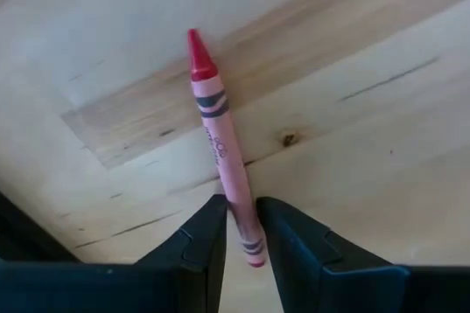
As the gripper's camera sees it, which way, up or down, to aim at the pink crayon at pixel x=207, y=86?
Up
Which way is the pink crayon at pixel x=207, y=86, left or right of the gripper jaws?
Left
